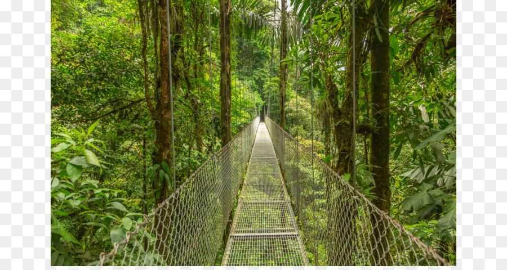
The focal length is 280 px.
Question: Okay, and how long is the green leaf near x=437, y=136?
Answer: About 1.5 ft.

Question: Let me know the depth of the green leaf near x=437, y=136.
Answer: About 8.7 ft.

